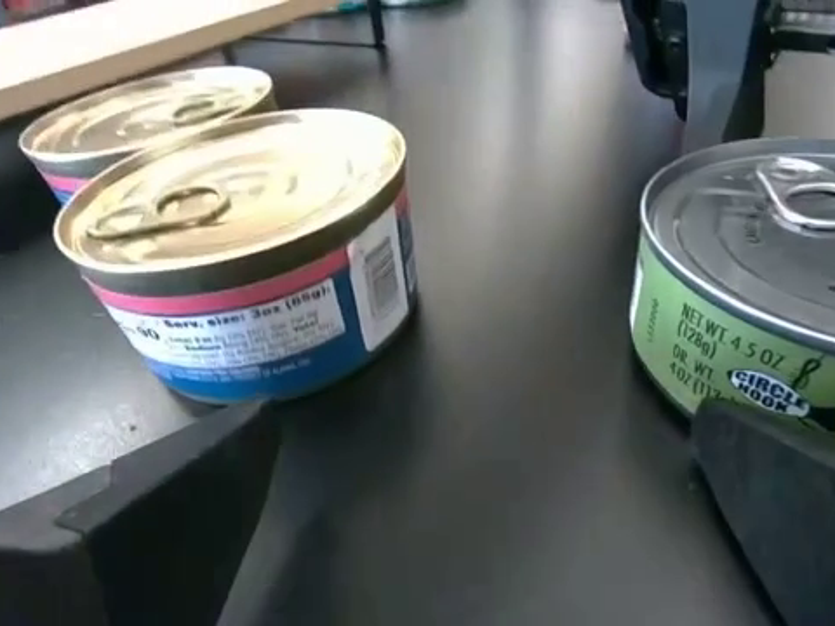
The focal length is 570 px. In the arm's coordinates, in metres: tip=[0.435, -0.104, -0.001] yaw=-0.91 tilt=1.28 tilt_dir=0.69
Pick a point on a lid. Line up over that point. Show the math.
Lid: at (825, 233)
Where the gripper would land: (495, 448)
Gap right in the picture ~ 0.067 m
Gap up in the picture ~ 0.020 m
Picture right, in the arm's axes = (cos(yaw), sin(yaw)) = (cos(-0.91), sin(-0.91)) = (0.614, -0.790)
Picture up, in the arm's axes = (-sin(yaw), cos(yaw)) = (0.790, 0.614)
Move = gap right * picture right + gap up * picture up = 0.067 * (0.614, -0.790) + 0.020 * (0.790, 0.614) = (0.057, -0.041) m
New position = tip + move = (0.435, -0.104) + (0.057, -0.041) = (0.492, -0.145) m
Length of the move = sqrt(0.057**2 + (-0.041)**2) = 0.070 m
Lined up before moving (within 0.02 m)? 0.070 >= 0.02, so no
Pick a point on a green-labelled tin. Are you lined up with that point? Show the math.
Green-labelled tin: at (813, 303)
Where the gripper would land: (495, 448)
Gap right in the picture ~ 0.055 m
Gap up in the picture ~ 0.000 m
Picture right, in the arm's axes = (cos(yaw), sin(yaw)) = (cos(-0.91), sin(-0.91)) = (0.614, -0.790)
Picture up, in the arm's axes = (-sin(yaw), cos(yaw)) = (0.790, 0.614)
Move = gap right * picture right + gap up * picture up = 0.055 * (0.614, -0.790) + 0.000 * (0.790, 0.614) = (0.034, -0.043) m
New position = tip + move = (0.435, -0.104) + (0.034, -0.043) = (0.469, -0.147) m
Length of the move = sqrt(0.034**2 + (-0.043)**2) = 0.055 m
Lined up (within 0.02 m)? 0.055 >= 0.02, so no
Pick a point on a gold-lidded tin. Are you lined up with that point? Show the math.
Gold-lidded tin: at (233, 237)
Where the gripper would land: (495, 448)
Gap right in the picture ~ -0.050 m
Gap up in the picture ~ 0.024 m
Picture right, in the arm's axes = (cos(yaw), sin(yaw)) = (cos(-0.91), sin(-0.91)) = (0.614, -0.790)
Picture up, in the arm's axes = (-sin(yaw), cos(yaw)) = (0.790, 0.614)
Move = gap right * picture right + gap up * picture up = -0.050 * (0.614, -0.790) + 0.024 * (0.790, 0.614) = (-0.012, 0.054) m
New position = tip + move = (0.435, -0.104) + (-0.012, 0.054) = (0.423, -0.050) m
Length of the move = sqrt((-0.012)**2 + 0.054**2) = 0.055 m
Lined up (within 0.02 m)? 0.055 >= 0.02, so no
